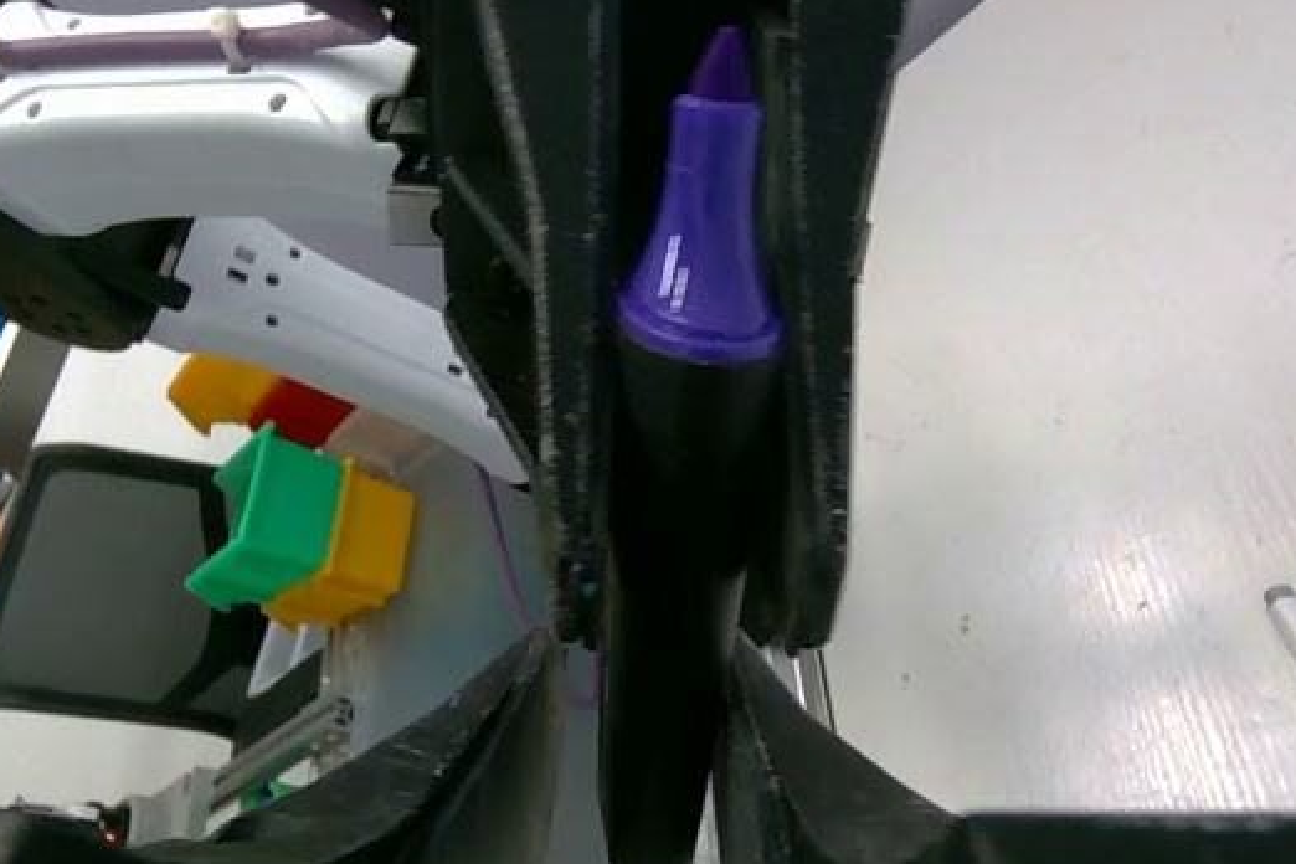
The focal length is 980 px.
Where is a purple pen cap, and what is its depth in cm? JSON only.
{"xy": [693, 301], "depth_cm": 9.0}
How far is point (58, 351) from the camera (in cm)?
92.6
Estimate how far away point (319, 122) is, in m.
0.279
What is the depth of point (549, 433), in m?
0.095
